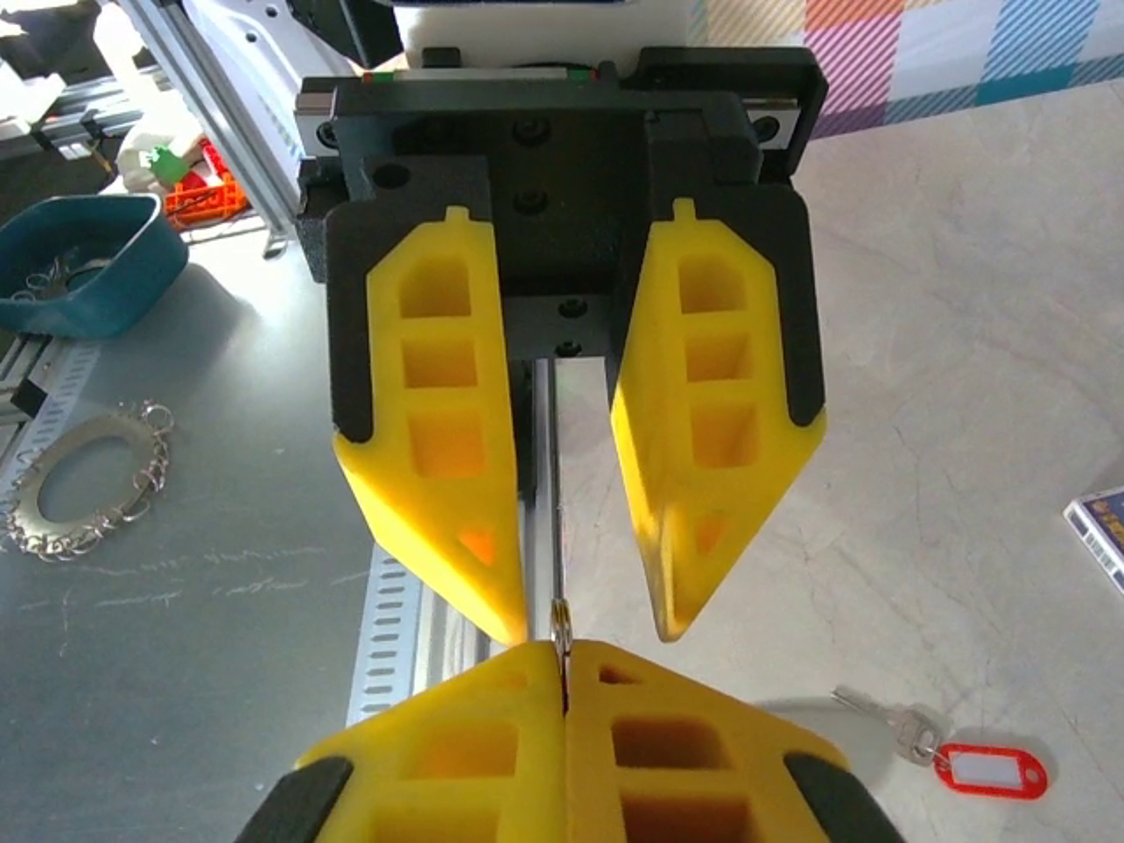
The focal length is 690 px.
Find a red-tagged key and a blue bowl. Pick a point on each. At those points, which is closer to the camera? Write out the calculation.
Red-tagged key: pixel (980, 771), depth ≈ 33.5 cm
Blue bowl: pixel (88, 237), depth ≈ 81.7 cm
Comparison: 33.5 < 81.7
Closer to the camera: red-tagged key
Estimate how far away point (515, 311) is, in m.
0.153
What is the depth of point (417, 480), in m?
0.099
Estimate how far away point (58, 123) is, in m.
1.057
